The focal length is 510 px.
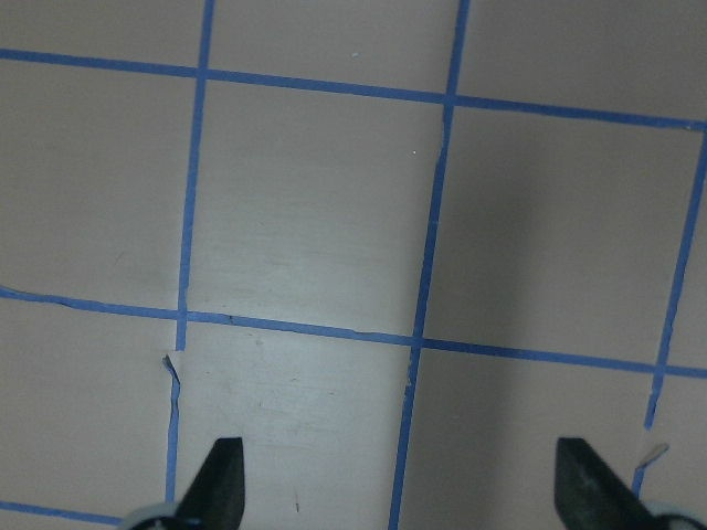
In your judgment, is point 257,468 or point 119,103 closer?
point 119,103

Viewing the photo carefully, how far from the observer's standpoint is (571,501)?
0.134 metres

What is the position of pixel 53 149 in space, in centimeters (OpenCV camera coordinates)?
(-30.1, -11.7, 50.9)

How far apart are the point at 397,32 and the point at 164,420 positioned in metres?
0.454

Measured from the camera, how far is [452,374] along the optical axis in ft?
1.697

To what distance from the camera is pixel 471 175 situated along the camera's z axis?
49.2cm

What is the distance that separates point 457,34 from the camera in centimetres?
47.7

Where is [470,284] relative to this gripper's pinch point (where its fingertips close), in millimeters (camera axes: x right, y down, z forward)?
(99, -40, 345)

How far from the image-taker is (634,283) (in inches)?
19.57

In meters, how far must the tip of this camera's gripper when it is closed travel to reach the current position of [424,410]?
0.378

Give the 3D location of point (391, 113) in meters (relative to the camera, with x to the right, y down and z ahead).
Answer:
(0.033, -0.147, 0.488)

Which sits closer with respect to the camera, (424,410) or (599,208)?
(599,208)

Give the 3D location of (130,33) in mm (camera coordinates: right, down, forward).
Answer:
(-217, -225, 491)

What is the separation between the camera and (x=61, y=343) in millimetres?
534

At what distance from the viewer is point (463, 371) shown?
1.695ft

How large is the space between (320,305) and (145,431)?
0.233 m

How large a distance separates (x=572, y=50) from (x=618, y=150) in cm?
10.3

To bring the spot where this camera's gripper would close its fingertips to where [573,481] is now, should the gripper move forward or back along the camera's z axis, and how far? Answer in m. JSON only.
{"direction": "back", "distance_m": 0.027}

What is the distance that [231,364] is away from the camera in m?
0.528

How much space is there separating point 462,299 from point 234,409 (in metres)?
0.260

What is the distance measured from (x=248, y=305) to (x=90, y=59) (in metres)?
0.284

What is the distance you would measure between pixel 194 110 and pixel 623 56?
40.7cm

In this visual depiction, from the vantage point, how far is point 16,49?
0.499 m

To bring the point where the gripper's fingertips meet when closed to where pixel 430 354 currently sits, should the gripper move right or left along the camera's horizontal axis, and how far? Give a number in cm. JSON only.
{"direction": "right", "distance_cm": 6.2}

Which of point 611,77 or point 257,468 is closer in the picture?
point 611,77
